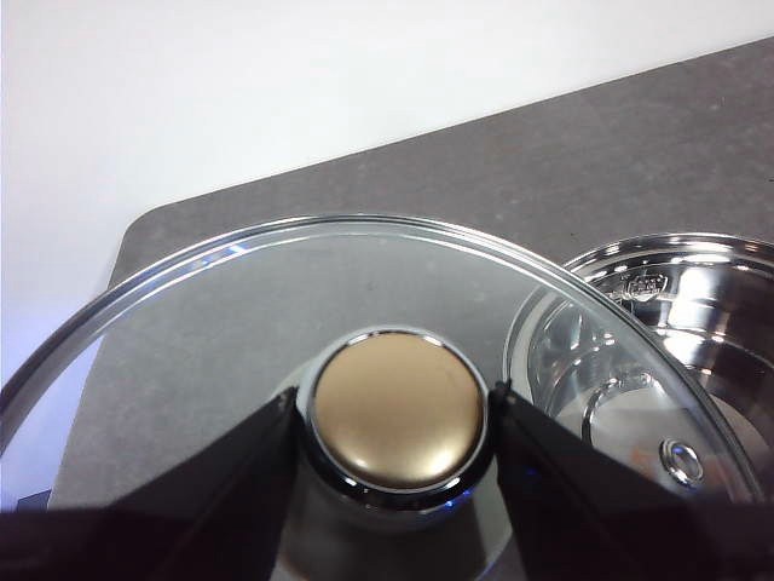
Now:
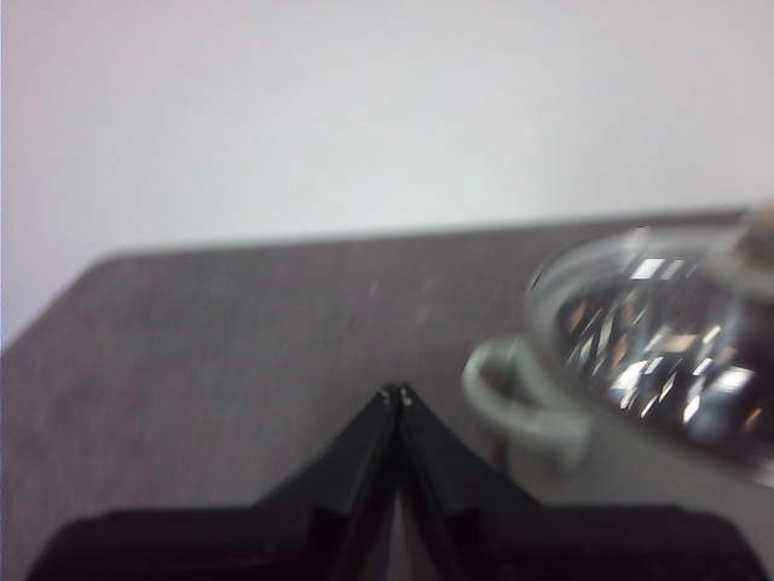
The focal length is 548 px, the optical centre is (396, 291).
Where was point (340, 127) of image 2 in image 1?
[325, 57]
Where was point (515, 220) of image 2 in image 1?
[520, 108]
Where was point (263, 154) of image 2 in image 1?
[255, 100]
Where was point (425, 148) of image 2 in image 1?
[415, 57]
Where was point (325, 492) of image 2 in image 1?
on the gripper
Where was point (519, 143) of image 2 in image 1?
[515, 30]
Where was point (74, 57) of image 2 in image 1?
[47, 51]
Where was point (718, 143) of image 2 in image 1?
out of view
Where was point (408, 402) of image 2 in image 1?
on the gripper
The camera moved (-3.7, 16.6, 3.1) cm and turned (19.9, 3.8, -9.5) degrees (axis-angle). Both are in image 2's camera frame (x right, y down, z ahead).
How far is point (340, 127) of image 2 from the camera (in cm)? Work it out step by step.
In image 1: (325, 57)
Lens distortion: small
Corrected for the turn = (325, 57) rotated by (-19.9, -3.8, 9.5) degrees = (317, 248)
Disparity in y = 248 - 127 = 121 px
Pixels from centre = 248 - 291 = -43 px
Depth = (focal length * move down - pixels from centre * move ahead) / disparity = (548 * 16.6 - (-43) * 3.1) / 121 = (9096.8 - (-133.3)) / 121 = 9230.1 / 121 = 76.3 cm
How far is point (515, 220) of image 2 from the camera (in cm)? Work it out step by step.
In image 1: (520, 108)
Lens distortion: small
Corrected for the turn = (520, 108) rotated by (-19.9, -3.8, 9.5) degrees = (489, 323)
Disparity in y = 323 - 220 = 103 px
Pixels from centre = 323 - 291 = 32 px
Depth = (focal length * move down - pixels from centre * move ahead) / disparity = (548 * 16.6 - 32 * 3.1) / 103 = (9096.8 - 99.2) / 103 = 8997.6 / 103 = 87.4 cm
